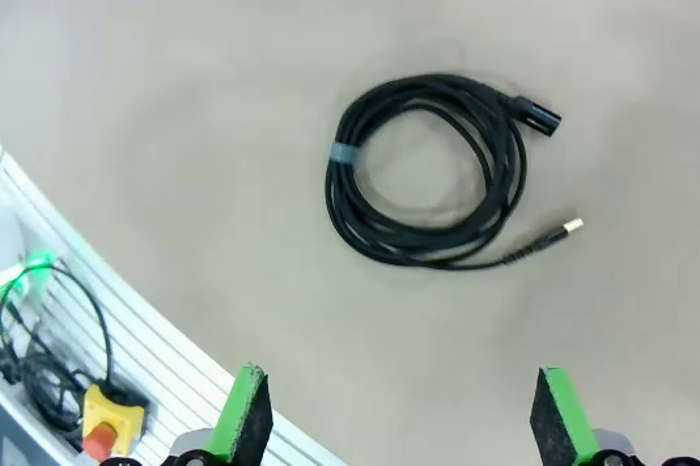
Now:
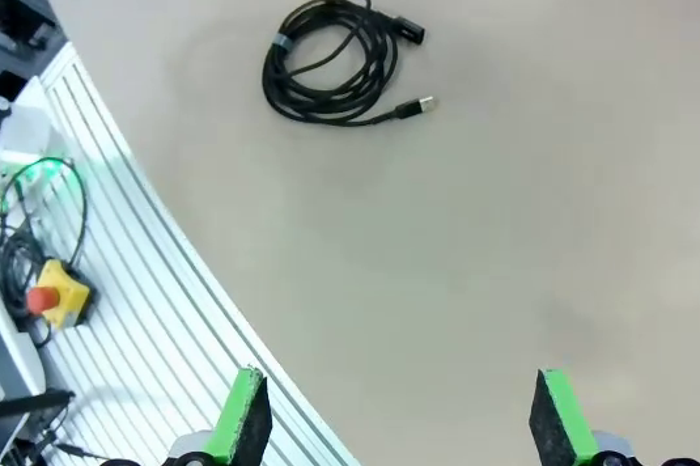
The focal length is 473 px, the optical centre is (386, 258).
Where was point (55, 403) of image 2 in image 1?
out of view
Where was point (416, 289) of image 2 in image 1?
hidden
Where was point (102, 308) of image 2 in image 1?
[161, 416]
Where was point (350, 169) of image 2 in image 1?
[482, 325]
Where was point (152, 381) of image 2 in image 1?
out of view
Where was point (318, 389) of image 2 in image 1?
out of view
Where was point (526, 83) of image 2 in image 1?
[686, 180]
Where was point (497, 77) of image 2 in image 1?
[654, 177]
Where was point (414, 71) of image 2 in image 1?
[549, 178]
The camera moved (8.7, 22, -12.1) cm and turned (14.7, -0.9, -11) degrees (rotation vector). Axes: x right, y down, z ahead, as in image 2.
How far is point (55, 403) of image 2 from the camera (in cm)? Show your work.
In image 1: out of view, so can't triangulate
Estimated depth ≈ 54.7 cm
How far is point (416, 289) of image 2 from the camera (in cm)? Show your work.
In image 1: hidden, so can't triangulate
Estimated depth ≈ 40.6 cm
